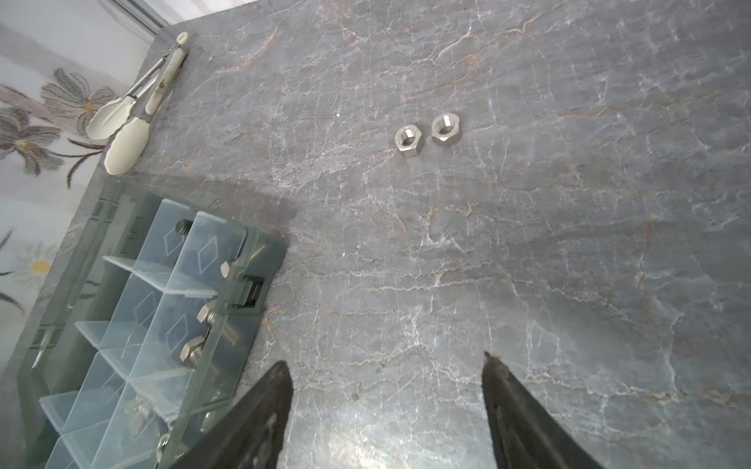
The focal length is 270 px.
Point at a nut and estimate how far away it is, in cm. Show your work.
Position in the image: (444, 129)
Opposite edges: (446, 113), (446, 146)
Span in the image = 146 - 113 = 33 px
Physical span: about 2.8 cm
Distance from the camera = focal length * physical span / span in the image = 270 * 2.8 / 33 = 22.9 cm
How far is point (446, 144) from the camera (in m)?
0.227
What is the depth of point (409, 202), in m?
0.232
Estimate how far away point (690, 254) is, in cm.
15.6
